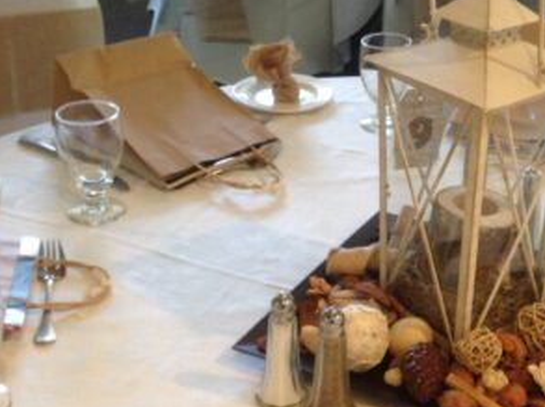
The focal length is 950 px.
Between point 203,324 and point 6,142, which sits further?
point 6,142

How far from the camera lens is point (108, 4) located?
409 centimetres

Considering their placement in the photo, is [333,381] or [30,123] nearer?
[333,381]

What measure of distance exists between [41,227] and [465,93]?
21.7 inches

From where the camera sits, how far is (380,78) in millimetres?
802

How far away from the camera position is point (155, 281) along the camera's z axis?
0.97 metres

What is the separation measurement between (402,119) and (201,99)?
51cm

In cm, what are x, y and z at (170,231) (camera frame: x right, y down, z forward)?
(-11, 3, 106)

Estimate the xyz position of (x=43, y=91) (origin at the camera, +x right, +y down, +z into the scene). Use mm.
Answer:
(-388, -190, 1645)

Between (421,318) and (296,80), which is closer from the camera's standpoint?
(421,318)

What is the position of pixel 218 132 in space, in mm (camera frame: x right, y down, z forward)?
(-68, -90, 1219)

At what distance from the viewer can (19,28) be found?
5.27 feet

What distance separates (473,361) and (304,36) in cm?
248

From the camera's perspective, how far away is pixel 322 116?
1.35 m

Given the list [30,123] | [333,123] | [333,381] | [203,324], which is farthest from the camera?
[30,123]

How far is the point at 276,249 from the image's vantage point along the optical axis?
102 centimetres

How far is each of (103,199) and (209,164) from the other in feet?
0.47

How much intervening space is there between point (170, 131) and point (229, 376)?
45 cm

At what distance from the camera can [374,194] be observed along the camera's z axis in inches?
44.7

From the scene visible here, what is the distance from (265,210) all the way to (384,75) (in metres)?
0.35

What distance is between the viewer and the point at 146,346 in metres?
0.87

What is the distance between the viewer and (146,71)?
1.26m

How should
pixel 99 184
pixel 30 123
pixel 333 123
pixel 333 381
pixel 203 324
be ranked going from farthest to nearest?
pixel 30 123 > pixel 333 123 > pixel 99 184 > pixel 203 324 > pixel 333 381
